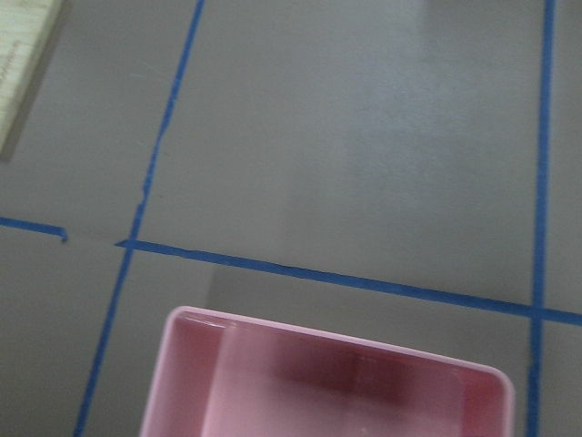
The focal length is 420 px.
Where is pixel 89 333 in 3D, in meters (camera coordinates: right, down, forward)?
(-0.228, 0.131, 0.472)

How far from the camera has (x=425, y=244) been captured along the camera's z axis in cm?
40.8

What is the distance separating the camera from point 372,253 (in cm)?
41.9

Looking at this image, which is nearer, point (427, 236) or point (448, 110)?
point (427, 236)

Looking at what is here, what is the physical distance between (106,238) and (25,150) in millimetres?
197

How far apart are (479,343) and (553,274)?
9.0 cm

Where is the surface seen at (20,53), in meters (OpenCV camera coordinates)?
(-0.401, -0.242, 0.617)

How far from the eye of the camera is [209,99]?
1.729 ft

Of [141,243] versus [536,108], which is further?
[141,243]

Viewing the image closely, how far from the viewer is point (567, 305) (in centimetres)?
36.2

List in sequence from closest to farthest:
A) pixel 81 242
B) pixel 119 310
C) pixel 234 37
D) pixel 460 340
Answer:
pixel 460 340 < pixel 119 310 < pixel 81 242 < pixel 234 37

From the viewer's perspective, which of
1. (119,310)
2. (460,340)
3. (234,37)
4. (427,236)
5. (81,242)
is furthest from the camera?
(234,37)

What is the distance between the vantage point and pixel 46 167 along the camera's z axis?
556 millimetres

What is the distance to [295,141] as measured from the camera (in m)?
0.479

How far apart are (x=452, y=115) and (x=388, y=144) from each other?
0.235 feet

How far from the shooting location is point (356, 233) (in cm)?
42.9

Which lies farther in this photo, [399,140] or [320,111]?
[320,111]

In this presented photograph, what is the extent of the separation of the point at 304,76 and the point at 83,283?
0.358 metres

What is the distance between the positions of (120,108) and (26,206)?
176mm

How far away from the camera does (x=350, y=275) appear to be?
418 millimetres

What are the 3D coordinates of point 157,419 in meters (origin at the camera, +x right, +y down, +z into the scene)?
(-0.106, 0.160, 0.333)

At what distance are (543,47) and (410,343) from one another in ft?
1.097

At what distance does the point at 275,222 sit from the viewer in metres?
0.455
